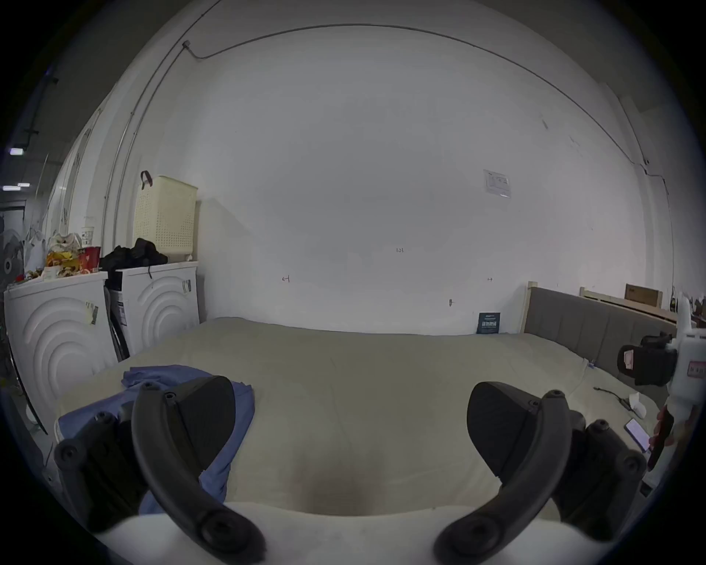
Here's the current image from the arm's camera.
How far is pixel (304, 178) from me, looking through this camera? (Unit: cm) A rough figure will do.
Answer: roughly 111 cm
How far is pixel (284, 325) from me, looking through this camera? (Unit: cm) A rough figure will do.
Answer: roughly 121 cm
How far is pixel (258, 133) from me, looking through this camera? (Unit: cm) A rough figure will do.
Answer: roughly 107 cm
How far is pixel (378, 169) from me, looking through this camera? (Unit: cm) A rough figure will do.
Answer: roughly 109 cm
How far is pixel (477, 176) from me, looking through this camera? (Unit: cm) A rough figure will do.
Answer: roughly 106 cm
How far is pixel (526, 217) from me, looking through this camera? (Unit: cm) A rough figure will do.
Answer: roughly 107 cm
